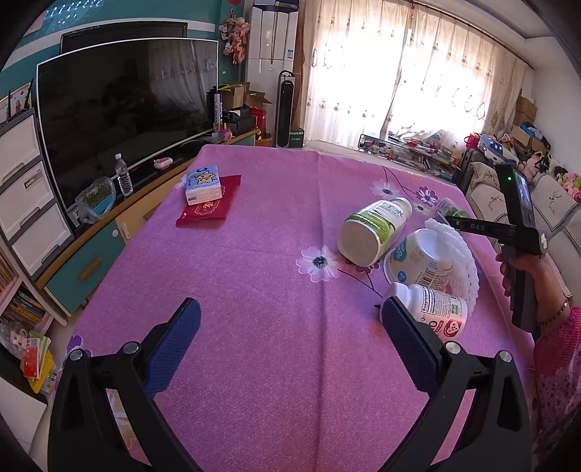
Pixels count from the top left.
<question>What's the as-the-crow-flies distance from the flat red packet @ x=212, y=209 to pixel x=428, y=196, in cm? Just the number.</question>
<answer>41.9</answer>
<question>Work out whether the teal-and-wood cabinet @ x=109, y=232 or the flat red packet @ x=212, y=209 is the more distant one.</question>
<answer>teal-and-wood cabinet</answer>
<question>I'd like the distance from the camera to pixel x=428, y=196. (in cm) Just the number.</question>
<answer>40.2</answer>
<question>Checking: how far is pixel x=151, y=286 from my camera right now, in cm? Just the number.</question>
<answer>20.1</answer>
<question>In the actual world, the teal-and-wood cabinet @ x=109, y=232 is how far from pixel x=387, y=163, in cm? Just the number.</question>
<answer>240.7</answer>
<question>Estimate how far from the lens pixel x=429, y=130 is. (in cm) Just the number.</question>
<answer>214.3</answer>
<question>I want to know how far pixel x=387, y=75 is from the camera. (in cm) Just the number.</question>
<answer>192.0</answer>
